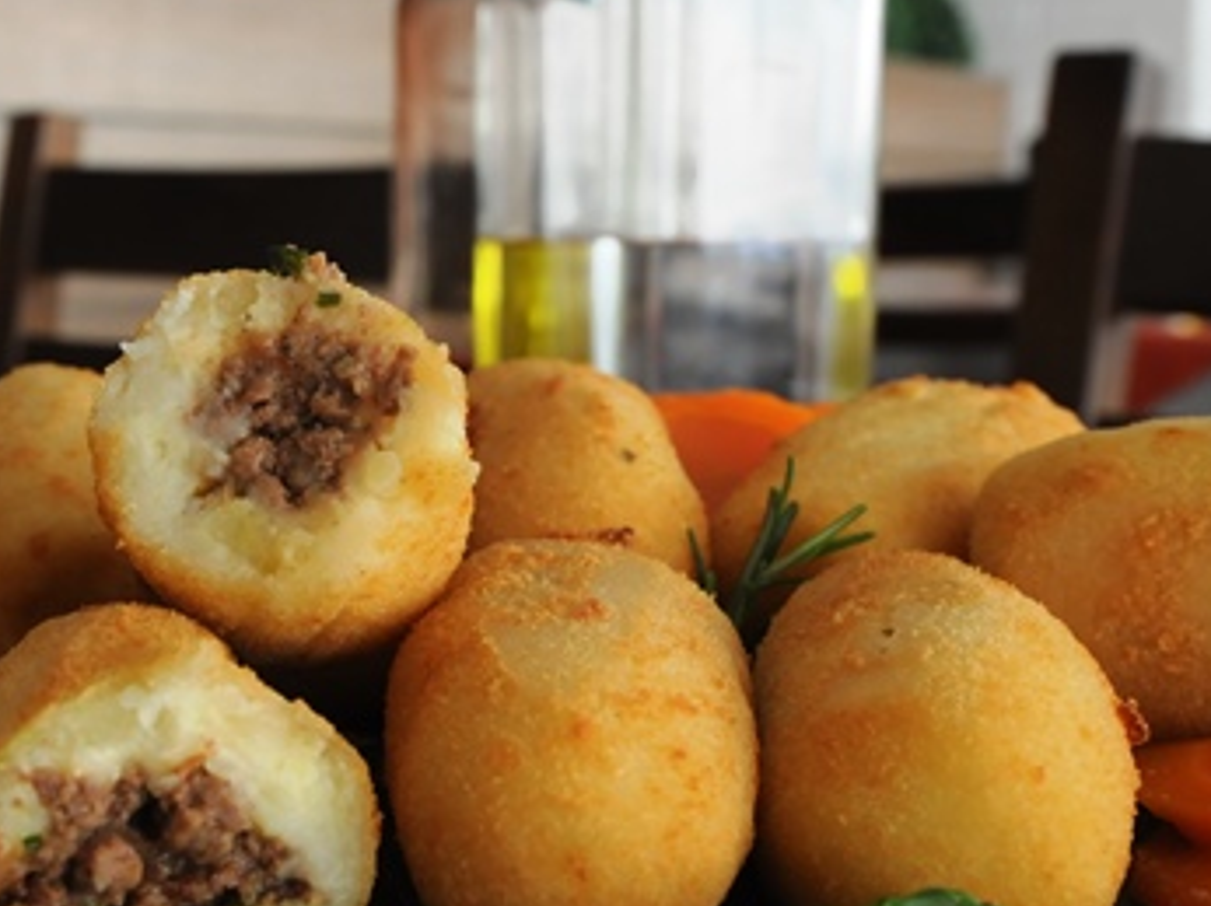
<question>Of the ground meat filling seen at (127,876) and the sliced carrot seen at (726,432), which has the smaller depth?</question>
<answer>ground meat filling</answer>
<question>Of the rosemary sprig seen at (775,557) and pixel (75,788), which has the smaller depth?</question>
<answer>pixel (75,788)</answer>
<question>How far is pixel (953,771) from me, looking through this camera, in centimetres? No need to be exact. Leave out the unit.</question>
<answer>36</answer>
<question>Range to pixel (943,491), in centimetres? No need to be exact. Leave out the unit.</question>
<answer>43</answer>
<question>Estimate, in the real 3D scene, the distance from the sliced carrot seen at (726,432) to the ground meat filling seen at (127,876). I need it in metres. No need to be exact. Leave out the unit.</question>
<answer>0.17</answer>
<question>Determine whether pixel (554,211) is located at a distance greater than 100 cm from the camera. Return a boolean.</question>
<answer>false</answer>
